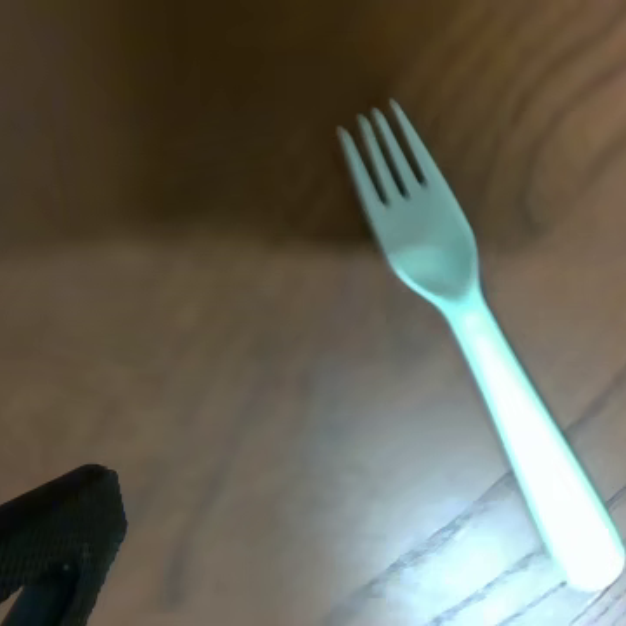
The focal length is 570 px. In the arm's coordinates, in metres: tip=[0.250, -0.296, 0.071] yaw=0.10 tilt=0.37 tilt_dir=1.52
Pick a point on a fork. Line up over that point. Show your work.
Fork: at (411, 207)
Spot straight below the gripper: (366, 405)
Gap right in the picture ≈ 0.013 m
Gap up in the picture ≈ 0.061 m
Picture right, in the arm's axes = (cos(yaw), sin(yaw)) = (cos(0.10), sin(0.10)) = (0.995, 0.100)
Picture up, in the arm's axes = (-sin(yaw), cos(yaw)) = (-0.100, 0.995)
Move = gap right × picture right + gap up × picture up = 0.013 × (0.995, 0.100) + 0.061 × (-0.100, 0.995) = (0.007, 0.062) m
Goal = tip + move = (0.250, -0.296) + (0.007, 0.062) = (0.257, -0.234) m
Length of the move = √(0.007² + 0.062²) = 0.062 m
Lined up already (within 0.02 m)? 0.062 ≥ 0.02, so no
